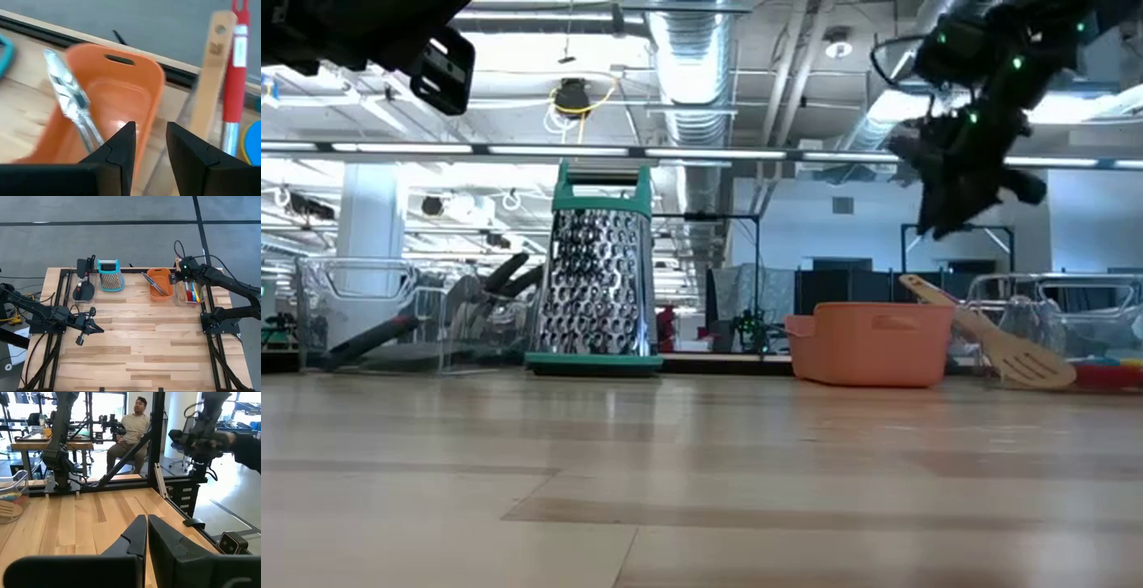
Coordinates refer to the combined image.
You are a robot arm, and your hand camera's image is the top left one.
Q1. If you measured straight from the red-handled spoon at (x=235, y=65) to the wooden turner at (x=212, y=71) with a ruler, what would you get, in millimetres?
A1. 23 mm

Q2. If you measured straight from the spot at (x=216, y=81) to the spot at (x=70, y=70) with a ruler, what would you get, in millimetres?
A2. 204 mm

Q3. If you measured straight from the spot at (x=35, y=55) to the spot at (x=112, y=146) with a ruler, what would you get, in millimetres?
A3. 354 mm

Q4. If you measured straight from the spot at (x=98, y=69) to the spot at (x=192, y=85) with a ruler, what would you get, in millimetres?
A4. 155 mm

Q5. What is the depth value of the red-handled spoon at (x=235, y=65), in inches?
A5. 6.8 in

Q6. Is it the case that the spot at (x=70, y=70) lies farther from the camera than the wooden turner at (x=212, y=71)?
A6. yes

